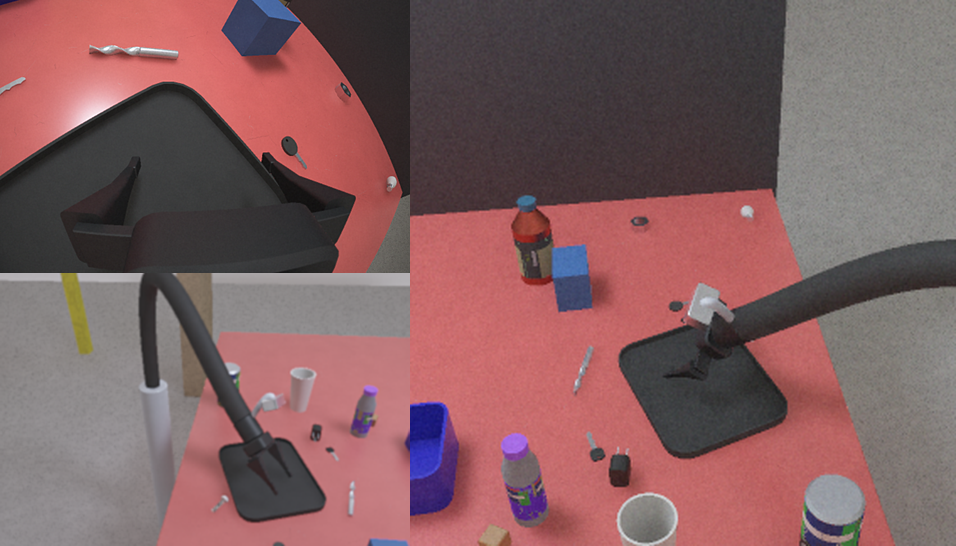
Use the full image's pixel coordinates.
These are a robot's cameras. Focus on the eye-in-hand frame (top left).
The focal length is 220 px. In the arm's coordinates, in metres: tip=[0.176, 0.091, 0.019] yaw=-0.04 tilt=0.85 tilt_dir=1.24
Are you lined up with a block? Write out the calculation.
Block: at (259, 25)
Where the gripper would land if it went straight down: (189, 171)
Offset right in the image ≈ 0.085 m
Offset up in the image ≈ 0.175 m
Image right, in the arm's axes = (cos(yaw), sin(yaw)) = (cos(-0.04), sin(-0.04)) = (0.999, -0.040)
Image up, in the arm's axes = (-sin(yaw), cos(yaw)) = (0.040, 0.999)
Move = offset right × image right + offset up × image up = 0.085 × (0.999, -0.040) + 0.175 × (0.040, 0.999) = (0.092, 0.171) m
New position = tip + move = (0.176, 0.091) + (0.092, 0.171) = (0.268, 0.262) m
Distance to move = √(0.092² + 0.171²) = 0.194 m
Lined up (within 0.02 m)? 0.194 ≥ 0.02, so no
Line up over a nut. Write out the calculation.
Nut: at (341, 92)
Where the gripper would land if it went straight down: (189, 171)
Offset right in the image ≈ 0.314 m
Offset up in the image ≈ 0.163 m
Image right, in the arm's axes = (cos(yaw), sin(yaw)) = (cos(-0.04), sin(-0.04)) = (0.999, -0.040)
Image up, in the arm's axes = (-sin(yaw), cos(yaw)) = (0.040, 0.999)
Move = offset right × image right + offset up × image up = 0.314 × (0.999, -0.040) + 0.163 × (0.040, 0.999) = (0.320, 0.150) m
New position = tip + move = (0.176, 0.091) + (0.320, 0.150) = (0.496, 0.241) m
Distance to move = √(0.320² + 0.150²) = 0.353 m
Lined up already (within 0.02 m)? 0.353 ≥ 0.02, so no
